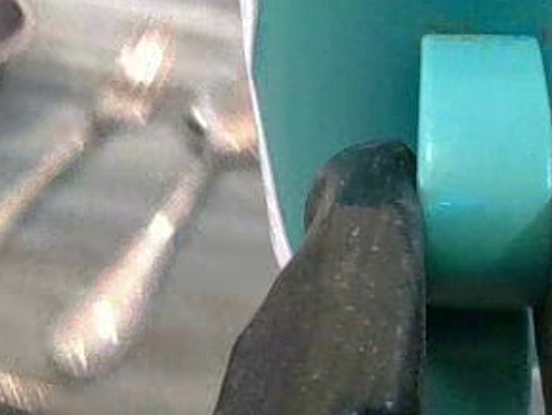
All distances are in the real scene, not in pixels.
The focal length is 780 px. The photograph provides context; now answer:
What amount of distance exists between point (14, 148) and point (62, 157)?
19 millimetres

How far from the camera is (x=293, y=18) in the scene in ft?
0.367

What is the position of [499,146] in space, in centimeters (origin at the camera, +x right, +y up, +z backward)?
(2.4, 0.6, -7.9)

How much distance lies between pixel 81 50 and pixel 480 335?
34.8 cm

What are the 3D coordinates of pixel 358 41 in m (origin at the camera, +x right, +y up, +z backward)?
(0.011, 0.023, -0.102)

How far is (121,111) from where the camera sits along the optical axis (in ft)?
1.157

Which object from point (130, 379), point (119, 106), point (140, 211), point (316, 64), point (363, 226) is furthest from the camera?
point (119, 106)

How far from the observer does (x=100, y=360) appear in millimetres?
234

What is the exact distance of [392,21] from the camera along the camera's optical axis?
0.318 ft

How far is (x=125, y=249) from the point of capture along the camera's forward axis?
0.900ft

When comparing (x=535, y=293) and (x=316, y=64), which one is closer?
(x=535, y=293)

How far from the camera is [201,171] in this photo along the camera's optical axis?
32.1 centimetres

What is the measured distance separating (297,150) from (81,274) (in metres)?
0.151

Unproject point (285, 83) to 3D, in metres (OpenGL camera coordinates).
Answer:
(0.001, 0.020, -0.123)

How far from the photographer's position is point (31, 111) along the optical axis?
0.344m

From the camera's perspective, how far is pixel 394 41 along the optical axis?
0.323 feet

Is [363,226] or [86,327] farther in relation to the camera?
[86,327]

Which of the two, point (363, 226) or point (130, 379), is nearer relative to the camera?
point (363, 226)

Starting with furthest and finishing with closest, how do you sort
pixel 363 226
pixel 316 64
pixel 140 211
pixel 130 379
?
pixel 140 211, pixel 130 379, pixel 316 64, pixel 363 226

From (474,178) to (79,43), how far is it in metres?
0.362

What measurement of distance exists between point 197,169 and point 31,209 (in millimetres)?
66

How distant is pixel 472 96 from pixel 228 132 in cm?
26.2

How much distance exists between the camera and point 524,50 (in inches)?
3.50
